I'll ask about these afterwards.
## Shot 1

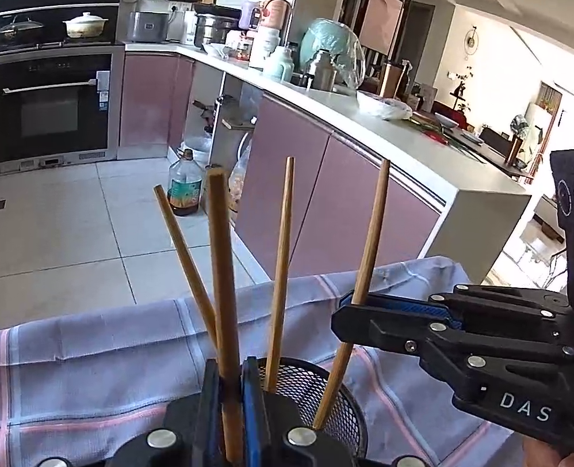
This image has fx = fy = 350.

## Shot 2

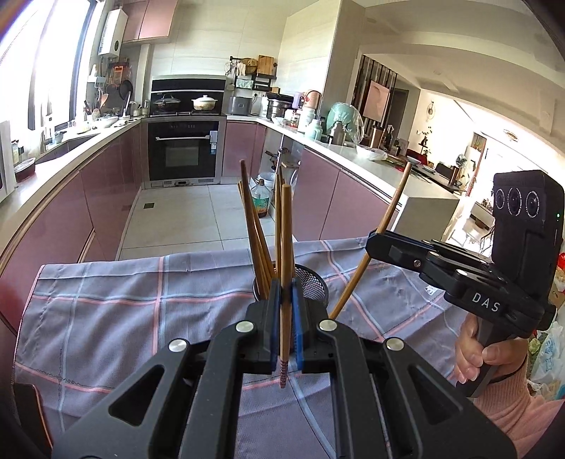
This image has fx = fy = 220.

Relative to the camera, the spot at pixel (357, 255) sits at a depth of 0.48 meters.
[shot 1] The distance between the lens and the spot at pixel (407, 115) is 1.05 meters.
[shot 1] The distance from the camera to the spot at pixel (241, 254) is 1.55 meters.
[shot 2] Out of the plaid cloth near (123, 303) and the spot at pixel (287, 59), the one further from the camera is the spot at pixel (287, 59).
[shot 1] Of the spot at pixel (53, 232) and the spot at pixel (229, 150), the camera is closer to the spot at pixel (53, 232).
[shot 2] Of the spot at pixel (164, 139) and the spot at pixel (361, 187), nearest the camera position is the spot at pixel (361, 187).
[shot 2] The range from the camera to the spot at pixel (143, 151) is 1.78 meters.
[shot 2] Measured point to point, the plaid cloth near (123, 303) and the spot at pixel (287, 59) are 2.73 meters apart.
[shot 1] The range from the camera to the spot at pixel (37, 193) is 1.61 meters.
